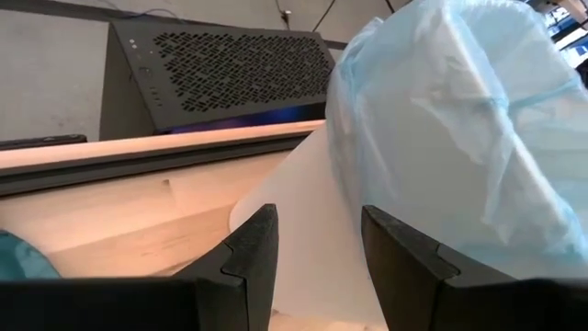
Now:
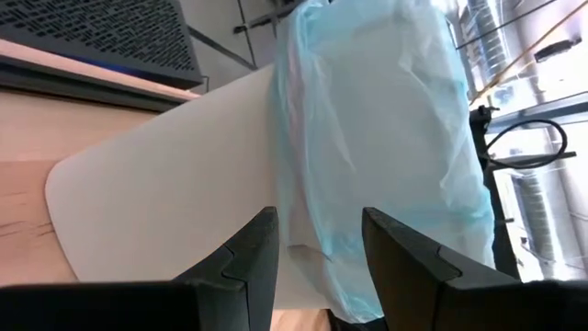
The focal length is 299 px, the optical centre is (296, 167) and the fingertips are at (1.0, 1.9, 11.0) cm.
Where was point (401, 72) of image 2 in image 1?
[418, 107]
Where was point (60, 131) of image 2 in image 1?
[233, 182]
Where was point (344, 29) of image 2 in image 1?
[384, 63]
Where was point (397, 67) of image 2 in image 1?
[413, 103]
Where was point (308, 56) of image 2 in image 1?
[354, 100]
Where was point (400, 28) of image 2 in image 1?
[423, 53]
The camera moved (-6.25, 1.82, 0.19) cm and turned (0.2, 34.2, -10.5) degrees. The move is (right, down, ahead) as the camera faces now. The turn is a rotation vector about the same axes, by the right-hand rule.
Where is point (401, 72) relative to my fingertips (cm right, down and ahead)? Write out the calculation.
In image 1: (418, 107)
Lens distortion: small
Without the rotation = (418, 107) rotated by (-0.2, -34.2, 10.5) degrees = (242, 117)
Parallax in x = 242 - 401 = -159 px
Pixels from centre = 242 - 296 = -54 px
Depth = (focal length × move right - pixels from centre × move ahead) / parallax = (299 × (-6.25) - (-54) × 0.19) / (-159) = (-1868.75 - (-10.26)) / (-159) = -1858.49 / (-159) = 11.7 cm
Right of the camera = (x - centre x) × depth / focal length = (401 - 296) × 11.7 / 299 = 4.1 cm
Down from the camera = (y - centre y) × depth / focal length = (72 - 167) × 11.7 / 299 = -3.7 cm
From the fingertips = (right, down, depth) - fingertips = (4.1, -3.7, 11.7) - (1.0, 1.9, 11.0) = (3.1, -5.6, 0.7) cm
Is that point where the fingertips would close? no
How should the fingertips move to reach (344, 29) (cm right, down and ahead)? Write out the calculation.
In image 1: (384, 63)
Lens distortion: small
Without the rotation = (384, 63) rotated by (-0.2, -34.2, 10.5) degrees = (219, 66)
Parallax in x = 219 - 344 = -125 px
Pixels from centre = 219 - 296 = -77 px
Depth = (focal length × move right - pixels from centre × move ahead) / parallax = (299 × (-6.25) - (-77) × 0.19) / (-125) = (-1868.75 - (-14.63)) / (-125) = -1854.12 / (-125) = 14.8 cm
Right of the camera = (x - centre x) × depth / focal length = (344 - 296) × 14.8 / 299 = 2.4 cm
Down from the camera = (y - centre y) × depth / focal length = (29 - 167) × 14.8 / 299 = -6.8 cm
From the fingertips = (right, down, depth) - fingertips = (2.4, -6.8, 14.8) - (1.0, 1.9, 11.0) = (1.4, -8.7, 3.8) cm
Is that point where the fingertips would close? no
